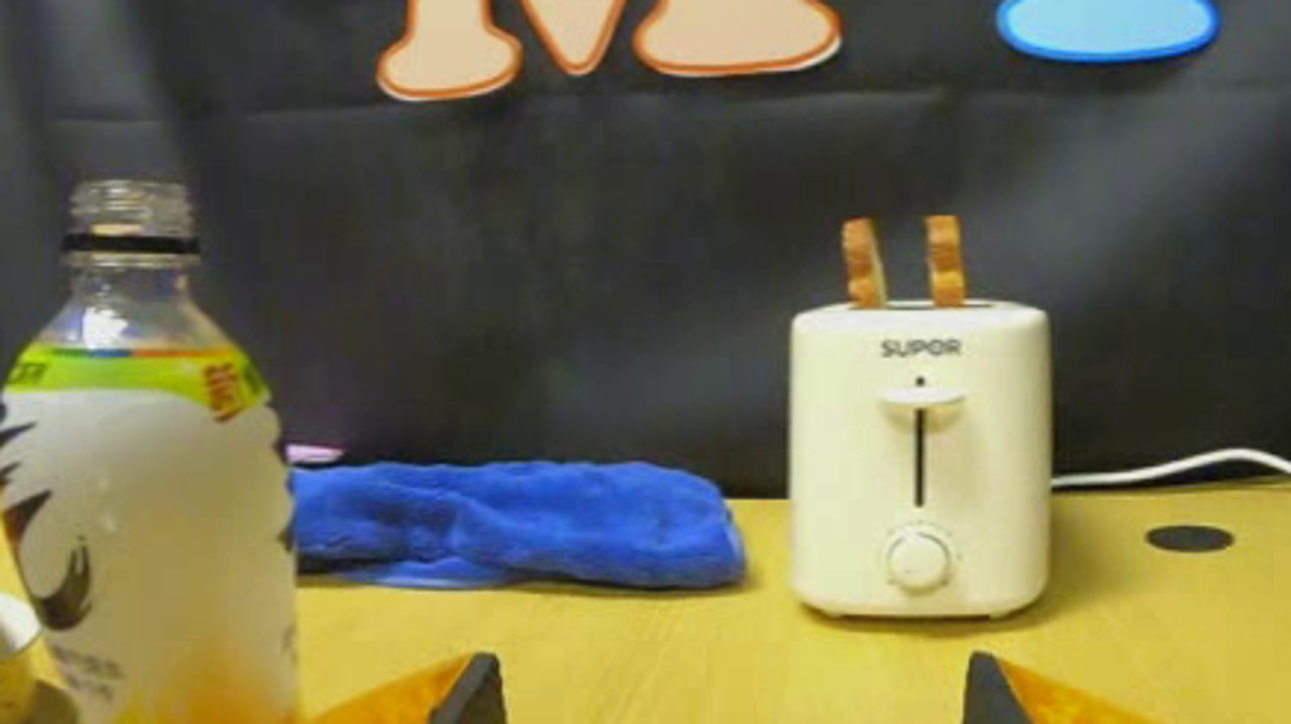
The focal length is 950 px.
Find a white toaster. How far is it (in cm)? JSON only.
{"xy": [917, 376], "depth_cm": 45.1}
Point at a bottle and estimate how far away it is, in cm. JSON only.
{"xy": [143, 471], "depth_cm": 15.0}
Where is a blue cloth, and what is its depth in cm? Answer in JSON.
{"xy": [615, 524], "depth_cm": 55.5}
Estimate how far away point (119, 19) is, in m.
0.898
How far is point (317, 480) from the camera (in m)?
0.545
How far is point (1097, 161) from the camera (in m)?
0.789
